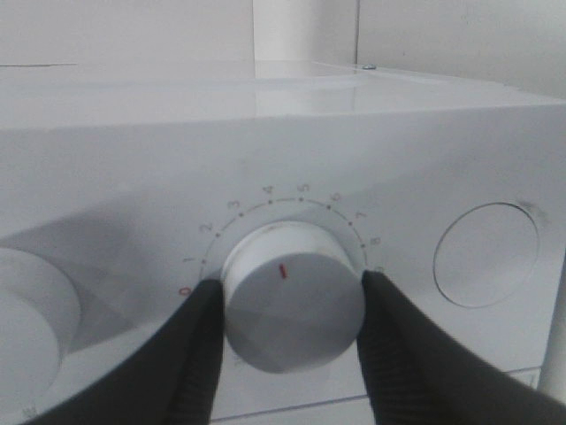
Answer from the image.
**would the round button be more than 20 mm across
Reply YES or NO.**
YES.

**Before I do anything, I need to know how wide the timer knob is. In mm, please. No need to be exact.**
33 mm.

**Please tell me whether the round button or the timer knob is farther from the camera.**
The round button.

